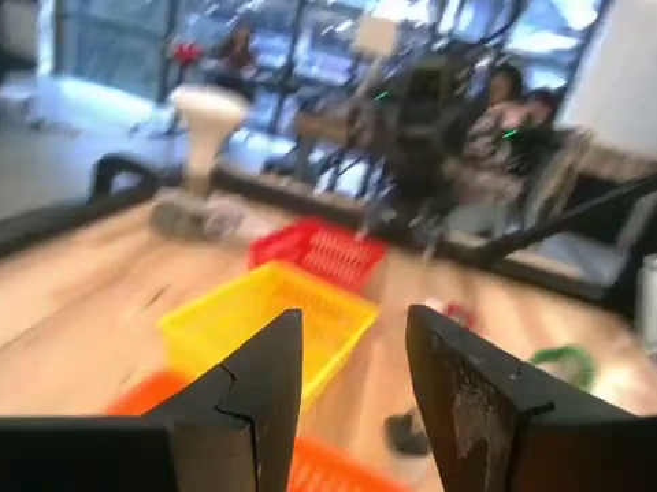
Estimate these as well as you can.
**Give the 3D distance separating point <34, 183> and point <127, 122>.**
around 186 cm

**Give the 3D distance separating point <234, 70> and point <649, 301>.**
around 391 cm

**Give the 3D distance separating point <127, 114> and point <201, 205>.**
around 469 cm

